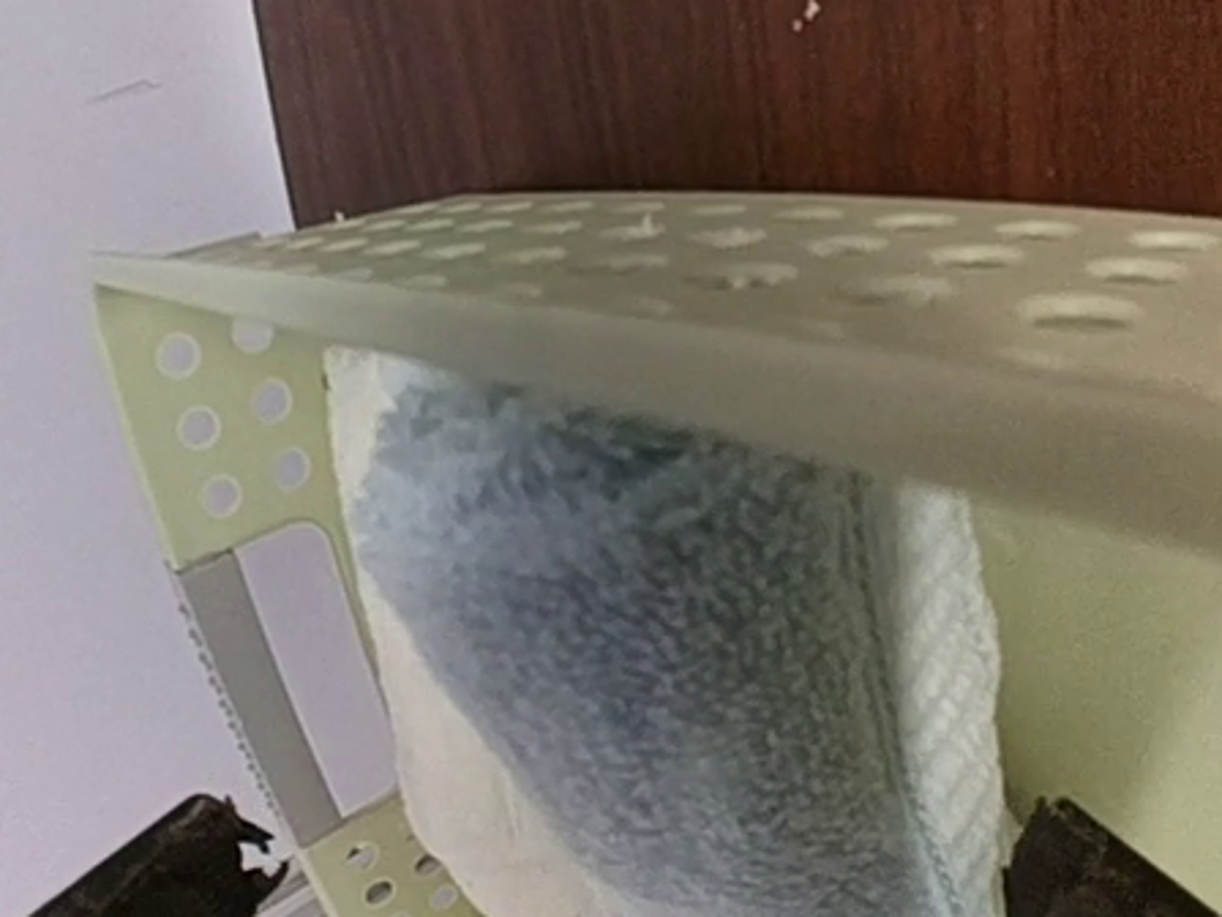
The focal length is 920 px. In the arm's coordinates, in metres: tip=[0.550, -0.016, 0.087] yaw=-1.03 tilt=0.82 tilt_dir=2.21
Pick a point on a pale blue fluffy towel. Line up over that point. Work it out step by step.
Pale blue fluffy towel: pixel (721, 650)
Where the gripper would land: (696, 810)
Offset right in the image ≈ -0.003 m
Offset up in the image ≈ 0.023 m
Image right, in the arm's axes = (cos(yaw), sin(yaw)) = (cos(-1.03), sin(-1.03)) = (0.515, -0.857)
Image up, in the arm's axes = (-sin(yaw), cos(yaw)) = (0.857, 0.515)
Move = offset right × image right + offset up × image up = -0.003 × (0.515, -0.857) + 0.023 × (0.857, 0.515) = (0.018, 0.014) m
Goal = tip + move = (0.550, -0.016) + (0.018, 0.014) = (0.568, -0.002) m
Length of the move = √(0.018² + 0.014²) = 0.023 m
Lined up before the move (within 0.02 m)? 0.023 ≥ 0.02, so no
